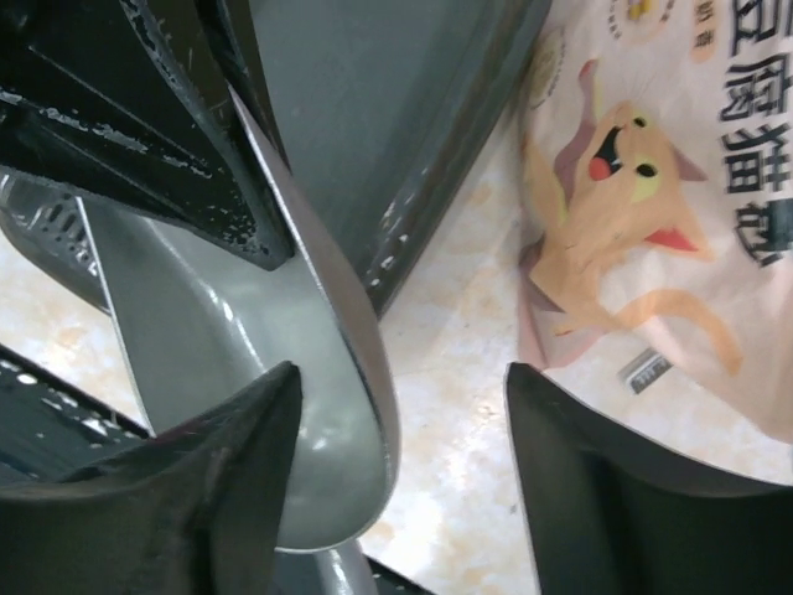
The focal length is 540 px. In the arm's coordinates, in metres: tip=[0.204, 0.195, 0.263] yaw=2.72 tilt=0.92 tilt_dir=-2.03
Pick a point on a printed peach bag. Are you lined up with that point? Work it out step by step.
Printed peach bag: pixel (736, 118)
Spot straight below the gripper: (397, 347)
Error right in the image ≈ 0.142 m
Error up in the image ≈ 0.104 m
Image right, in the arm's axes = (cos(yaw), sin(yaw)) = (cos(2.72), sin(2.72)) = (-0.912, 0.409)
Image up, in the arm's axes = (-sin(yaw), cos(yaw)) = (-0.409, -0.912)
Move = error right × image right + error up × image up = 0.142 × (-0.912, 0.409) + 0.104 × (-0.409, -0.912) = (-0.172, -0.037) m
New position = tip + move = (0.204, 0.195) + (-0.172, -0.037) = (0.032, 0.158) m
Distance to move = √((-0.172)² + (-0.037)²) = 0.176 m
Lined up (within 0.02 m)? 0.176 ≥ 0.02, so no
